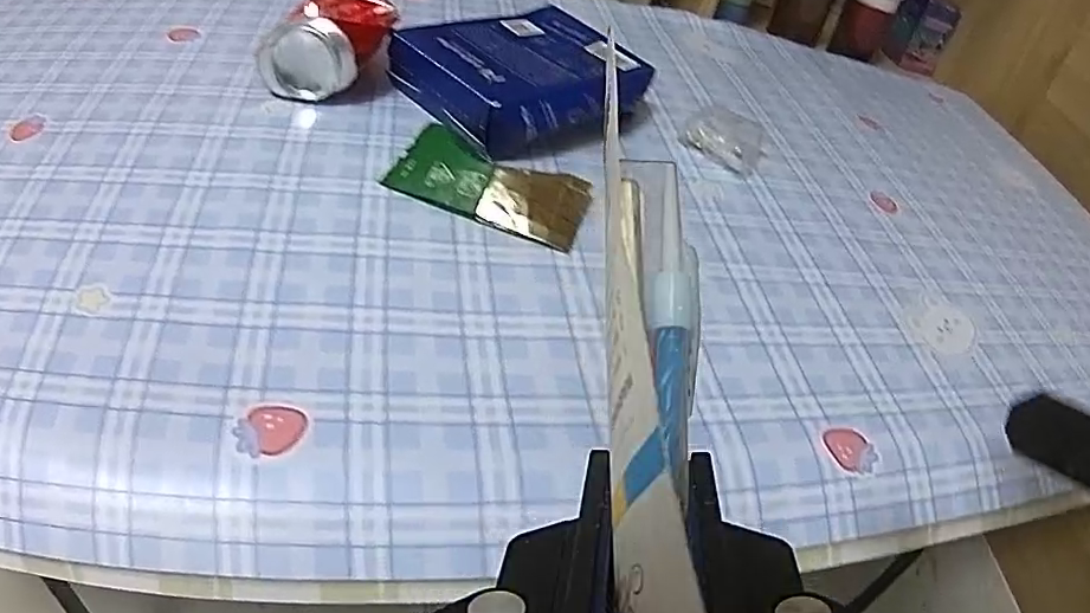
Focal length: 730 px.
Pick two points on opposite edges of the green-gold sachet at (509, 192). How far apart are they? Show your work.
Actual span ~ 10.9 cm
Edge pixels: (405, 153), (583, 220)
Span in the image = sqrt((583 - 405)**2 + (220 - 153)**2) = 190 px
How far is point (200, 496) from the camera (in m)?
0.22
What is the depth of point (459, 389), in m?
0.30
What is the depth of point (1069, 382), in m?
0.44
